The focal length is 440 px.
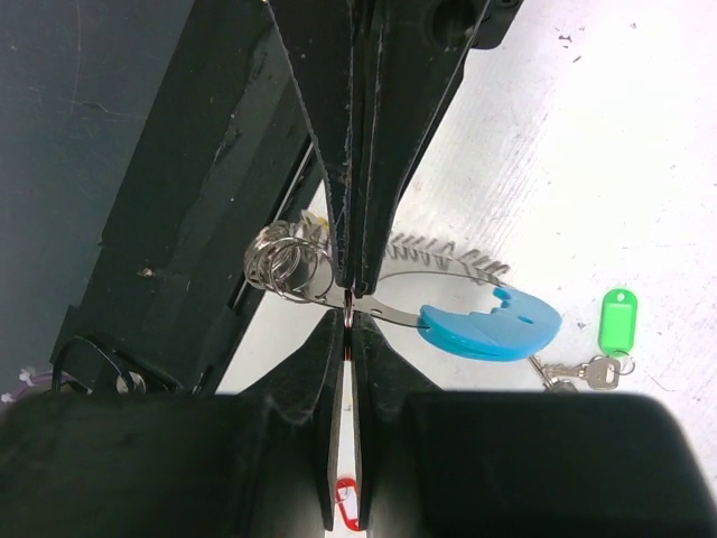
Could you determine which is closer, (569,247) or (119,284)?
(569,247)

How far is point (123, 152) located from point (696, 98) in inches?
17.06

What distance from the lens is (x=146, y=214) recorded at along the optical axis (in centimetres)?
37.9

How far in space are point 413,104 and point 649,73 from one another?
28.7 centimetres

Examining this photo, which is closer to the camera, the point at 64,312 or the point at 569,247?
the point at 569,247

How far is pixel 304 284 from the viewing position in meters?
0.158

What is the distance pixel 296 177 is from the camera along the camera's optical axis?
35.2 centimetres

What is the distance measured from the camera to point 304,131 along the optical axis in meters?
0.345

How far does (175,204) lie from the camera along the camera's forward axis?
37.3 cm

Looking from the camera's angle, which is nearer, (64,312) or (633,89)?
(633,89)

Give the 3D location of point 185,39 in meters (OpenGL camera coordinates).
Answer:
(-0.138, 0.184, -0.353)

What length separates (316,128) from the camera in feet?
0.325

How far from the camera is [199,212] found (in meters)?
0.369

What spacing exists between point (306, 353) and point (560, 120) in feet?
0.928

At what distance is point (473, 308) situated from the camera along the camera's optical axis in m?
0.333

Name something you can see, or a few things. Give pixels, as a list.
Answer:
- chain coil [286,263]
- blue tag [487,327]
- keyring [617,325]

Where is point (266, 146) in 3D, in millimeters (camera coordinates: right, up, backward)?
(-72, 97, -351)

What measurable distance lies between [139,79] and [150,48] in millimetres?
26
